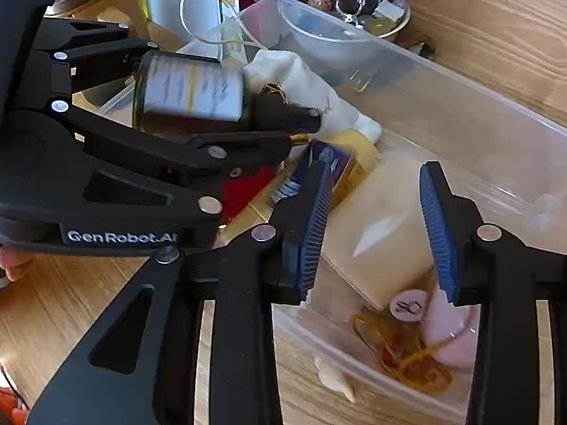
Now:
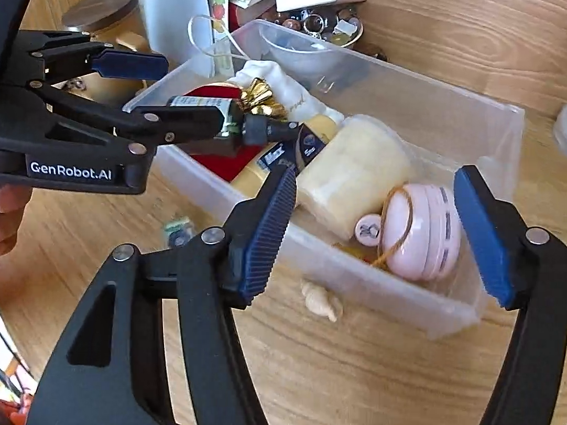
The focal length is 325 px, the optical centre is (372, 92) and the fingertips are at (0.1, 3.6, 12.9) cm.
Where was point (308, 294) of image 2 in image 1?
[321, 367]
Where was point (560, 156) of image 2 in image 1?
out of view
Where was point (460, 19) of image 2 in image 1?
[528, 11]
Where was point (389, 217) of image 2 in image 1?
[436, 295]
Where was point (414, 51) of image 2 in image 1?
[468, 43]
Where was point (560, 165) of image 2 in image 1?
out of view
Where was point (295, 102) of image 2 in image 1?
[320, 110]
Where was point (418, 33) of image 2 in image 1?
[476, 23]
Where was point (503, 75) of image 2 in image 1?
out of view
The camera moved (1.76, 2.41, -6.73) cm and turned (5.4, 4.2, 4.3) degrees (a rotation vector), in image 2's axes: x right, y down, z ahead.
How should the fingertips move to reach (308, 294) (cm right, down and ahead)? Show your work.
Same point in image 1: (321, 367)
Lens distortion: too large to triangulate
Estimated depth ≈ 16.8 cm
Right of the camera ≈ -4.0 cm
Down from the camera ≈ 12.3 cm
From the fingertips = (right, down, depth) - fingertips = (-4.0, 12.3, 16.8) - (0.1, 3.6, 12.9) = (-4.1, 8.7, 3.9) cm
Would the fingertips close on that exact spot? no
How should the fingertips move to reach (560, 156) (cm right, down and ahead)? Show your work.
Same point in image 1: out of view, so can't triangulate
Estimated depth ≈ 30.0 cm
Right of the camera ≈ 20.1 cm
Down from the camera ≈ 6.8 cm
From the fingertips = (right, down, depth) - fingertips = (20.1, 6.8, 30.0) - (0.1, 3.6, 12.9) = (20.0, 3.2, 17.1) cm
Would the fingertips close on that exact spot? no
